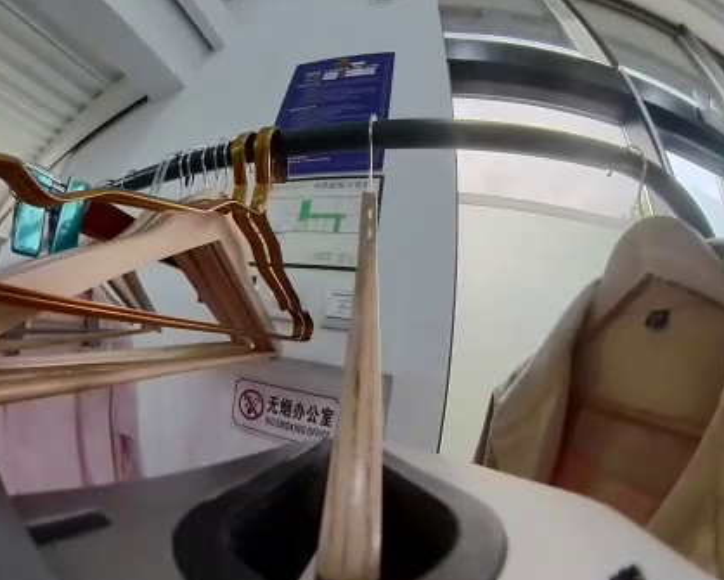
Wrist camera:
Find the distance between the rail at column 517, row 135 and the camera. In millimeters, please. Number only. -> 172
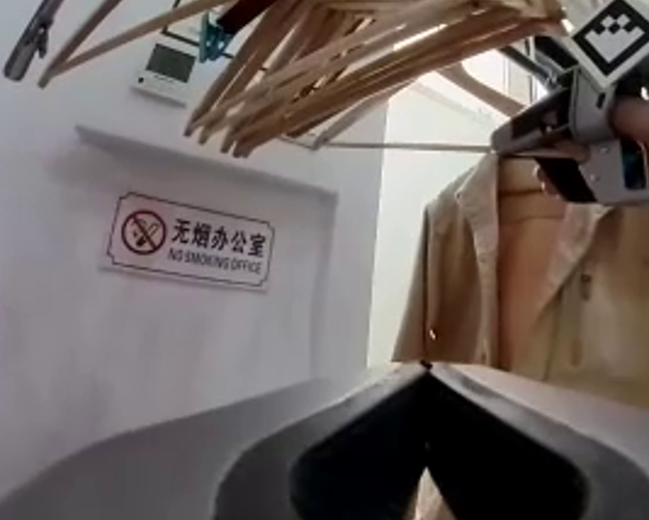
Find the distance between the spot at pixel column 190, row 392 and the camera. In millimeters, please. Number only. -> 592
